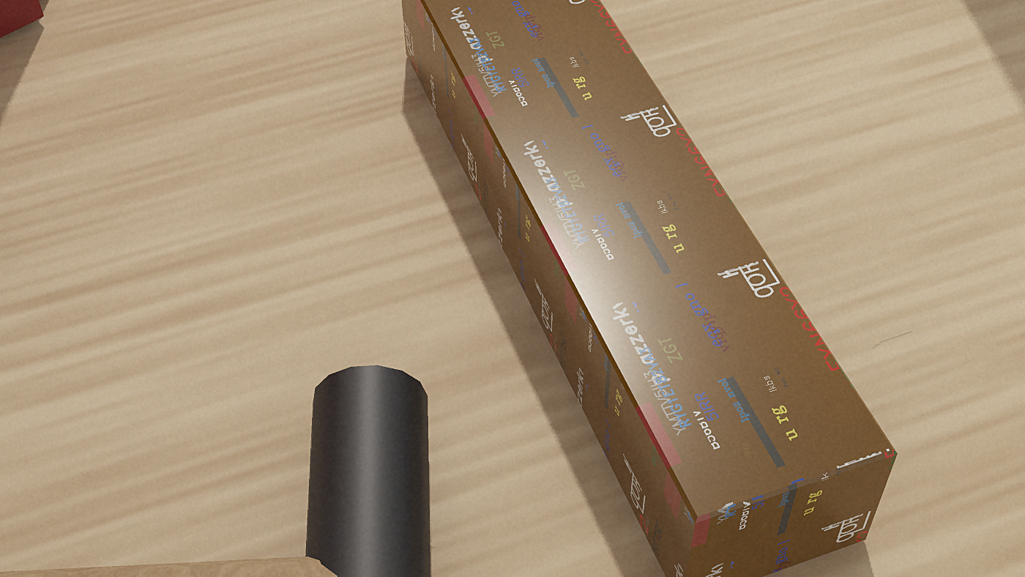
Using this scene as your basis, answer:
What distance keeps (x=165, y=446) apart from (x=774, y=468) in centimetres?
14.6

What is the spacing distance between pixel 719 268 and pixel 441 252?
3.37 inches

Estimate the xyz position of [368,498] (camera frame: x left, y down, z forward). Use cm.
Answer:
(3.0, 4.4, 29.6)

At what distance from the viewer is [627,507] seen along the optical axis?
0.325 metres

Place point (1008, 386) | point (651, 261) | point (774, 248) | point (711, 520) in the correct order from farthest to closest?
point (774, 248)
point (1008, 386)
point (651, 261)
point (711, 520)

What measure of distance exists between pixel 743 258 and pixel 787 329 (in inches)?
0.88

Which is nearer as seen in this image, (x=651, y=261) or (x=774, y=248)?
(x=651, y=261)

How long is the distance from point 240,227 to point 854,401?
0.174 meters

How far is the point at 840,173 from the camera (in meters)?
0.393

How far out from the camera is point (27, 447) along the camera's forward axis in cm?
33.6

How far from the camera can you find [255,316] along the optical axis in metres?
0.362

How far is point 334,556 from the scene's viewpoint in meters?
0.289

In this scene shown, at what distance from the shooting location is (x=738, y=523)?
0.287 metres

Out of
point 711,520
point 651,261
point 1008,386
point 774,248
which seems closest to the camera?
point 711,520

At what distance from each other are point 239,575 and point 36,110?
187mm

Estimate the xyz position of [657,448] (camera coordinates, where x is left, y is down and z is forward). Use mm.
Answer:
(-30, 33, 291)

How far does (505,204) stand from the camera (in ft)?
1.173

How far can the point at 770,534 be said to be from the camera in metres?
0.297

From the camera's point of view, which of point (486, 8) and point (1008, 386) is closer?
point (1008, 386)

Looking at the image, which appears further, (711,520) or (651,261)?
(651,261)

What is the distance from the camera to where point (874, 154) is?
397 millimetres

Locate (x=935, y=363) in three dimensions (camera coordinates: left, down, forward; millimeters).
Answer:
(-106, 19, 350)

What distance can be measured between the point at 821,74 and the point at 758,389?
0.499 feet
